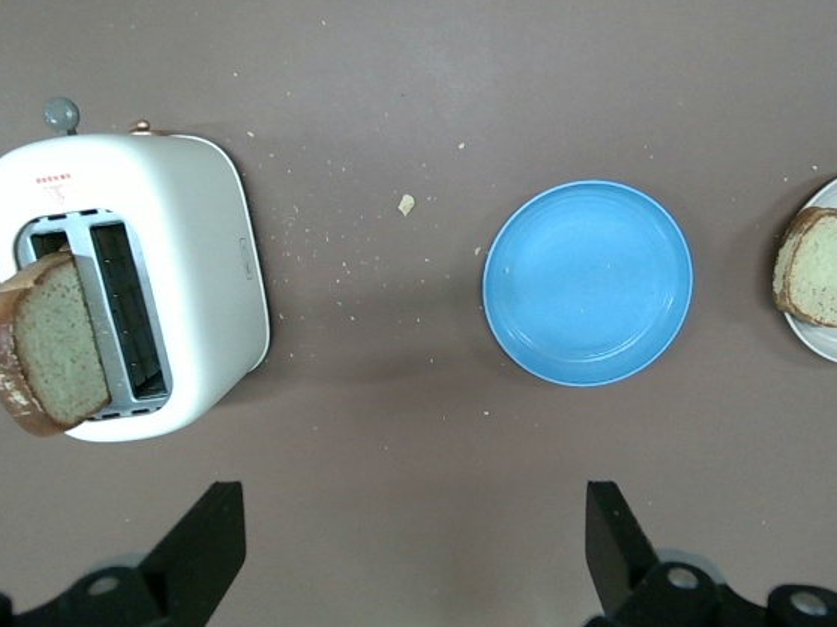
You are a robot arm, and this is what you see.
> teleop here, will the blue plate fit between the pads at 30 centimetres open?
Yep.
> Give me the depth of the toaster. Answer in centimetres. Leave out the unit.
39.3
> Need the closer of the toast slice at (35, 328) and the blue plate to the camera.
toast slice
